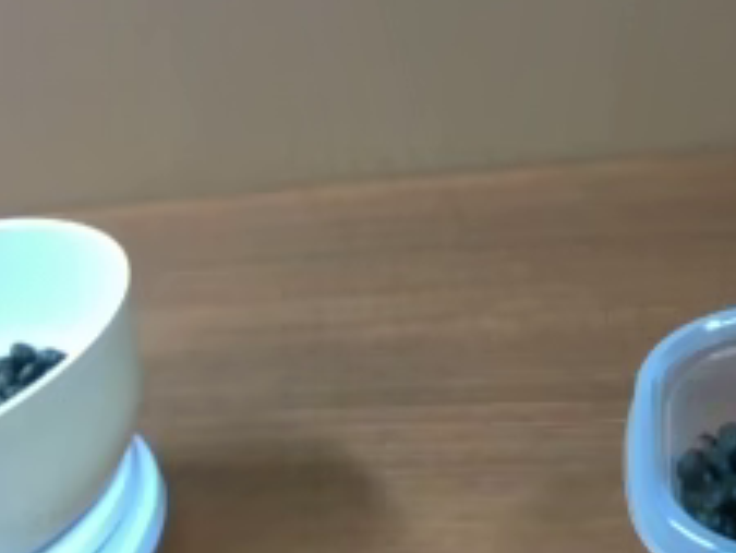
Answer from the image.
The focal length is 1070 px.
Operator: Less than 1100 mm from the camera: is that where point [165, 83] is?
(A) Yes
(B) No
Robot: (A) Yes
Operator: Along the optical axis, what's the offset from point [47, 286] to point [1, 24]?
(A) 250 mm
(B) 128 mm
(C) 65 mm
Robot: (A) 250 mm
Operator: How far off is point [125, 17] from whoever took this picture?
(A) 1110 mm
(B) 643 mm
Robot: (B) 643 mm
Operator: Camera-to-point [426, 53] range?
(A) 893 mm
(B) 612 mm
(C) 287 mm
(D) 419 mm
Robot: (B) 612 mm
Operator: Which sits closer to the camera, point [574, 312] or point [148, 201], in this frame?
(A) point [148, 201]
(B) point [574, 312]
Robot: (B) point [574, 312]
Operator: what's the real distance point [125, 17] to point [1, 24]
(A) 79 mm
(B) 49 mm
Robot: (A) 79 mm
